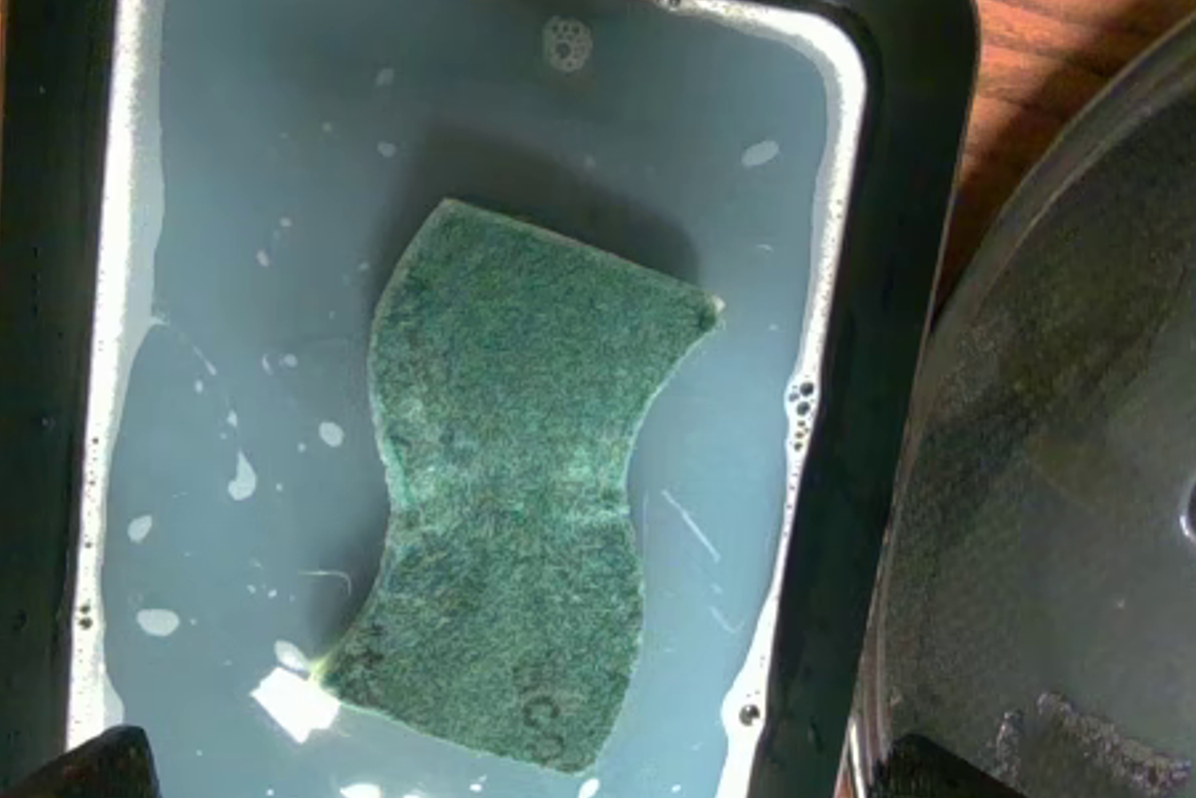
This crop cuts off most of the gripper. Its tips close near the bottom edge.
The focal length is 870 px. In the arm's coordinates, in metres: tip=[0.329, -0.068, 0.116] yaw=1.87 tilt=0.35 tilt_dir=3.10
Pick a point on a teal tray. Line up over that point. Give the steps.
Teal tray: at (46, 392)
Spot straight below the gripper: (457, 567)
Offset right in the image ≈ -0.088 m
Offset up in the image ≈ 0.039 m
Image right, in the arm's axes = (cos(yaw), sin(yaw)) = (cos(1.87), sin(1.87)) = (-0.295, 0.956)
Image up, in the arm's axes = (-sin(yaw), cos(yaw)) = (-0.956, -0.295)
Move = offset right × image right + offset up × image up = -0.088 × (-0.295, 0.956) + 0.039 × (-0.956, -0.295) = (-0.011, -0.096) m
New position = tip + move = (0.329, -0.068) + (-0.011, -0.096) = (0.318, -0.164) m
Length of the move = √((-0.011)² + (-0.096)²) = 0.097 m
Lined up before the move (within 0.02 m)? 0.097 ≥ 0.02, so no
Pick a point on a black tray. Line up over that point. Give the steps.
Black tray: at (904, 73)
Spot straight below the gripper: (457, 567)
Offset right in the image ≈ 0.102 m
Offset up in the image ≈ 0.113 m
Image right, in the arm's axes = (cos(yaw), sin(yaw)) = (cos(1.87), sin(1.87)) = (-0.295, 0.956)
Image up, in the arm's axes = (-sin(yaw), cos(yaw)) = (-0.956, -0.295)
Move = offset right × image right + offset up × image up = 0.102 × (-0.295, 0.956) + 0.113 × (-0.956, -0.295) = (-0.138, 0.064) m
New position = tip + move = (0.329, -0.068) + (-0.138, 0.064) = (0.191, -0.004) m
Length of the move = √((-0.138)² + 0.064²) = 0.152 m
Lined up before the move (within 0.02 m)? 0.152 ≥ 0.02, so no
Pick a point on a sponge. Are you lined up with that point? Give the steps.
Sponge: at (511, 498)
Spot straight below the gripper: (457, 567)
Offset right in the image ≈ 0.011 m
Offset up in the image ≈ 0.016 m
Image right, in the arm's axes = (cos(yaw), sin(yaw)) = (cos(1.87), sin(1.87)) = (-0.295, 0.956)
Image up, in the arm's axes = (-sin(yaw), cos(yaw)) = (-0.956, -0.295)
Move = offset right × image right + offset up × image up = 0.011 × (-0.295, 0.956) + 0.016 × (-0.956, -0.295) = (-0.019, 0.006) m
New position = tip + move = (0.329, -0.068) + (-0.019, 0.006) = (0.310, -0.062) m
Length of the move = √((-0.019)² + 0.006²) = 0.01992 m
Lined up (within 0.02 m)? 0.01992 < 0.02, so yes
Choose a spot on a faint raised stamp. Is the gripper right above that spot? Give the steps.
Faint raised stamp: at (1093, 748)
Spot straight below the gripper: (457, 567)
Offset right in the image ≈ 0.182 m
Offset up in the image ≈ -0.060 m
Image right, in the arm's axes = (cos(yaw), sin(yaw)) = (cos(1.87), sin(1.87)) = (-0.295, 0.956)
Image up, in the arm's axes = (-sin(yaw), cos(yaw)) = (-0.956, -0.295)
Move = offset right × image right + offset up × image up = 0.182 × (-0.295, 0.956) + (-0.060) × (-0.956, -0.295) = (0.004, 0.192) m
New position = tip + move = (0.329, -0.068) + (0.004, 0.192) = (0.333, 0.124) m
Length of the move = √(0.004² + 0.192²) = 0.192 m
Lined up (within 0.02 m)? 0.192 ≥ 0.02, so no
